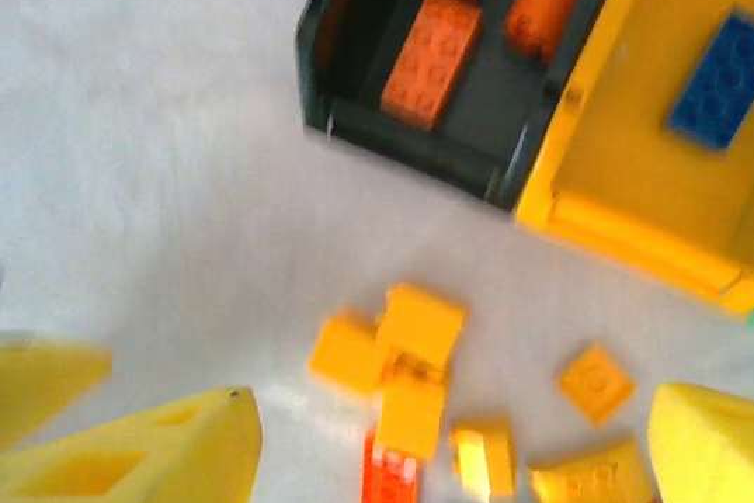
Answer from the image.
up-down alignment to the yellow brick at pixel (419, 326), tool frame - down by 11 cm
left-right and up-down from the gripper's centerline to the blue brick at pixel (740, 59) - right by 14 cm, up by 2 cm
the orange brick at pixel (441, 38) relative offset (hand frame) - left by 0 cm, up by 2 cm, forward by 23 cm
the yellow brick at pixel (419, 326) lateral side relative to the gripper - left
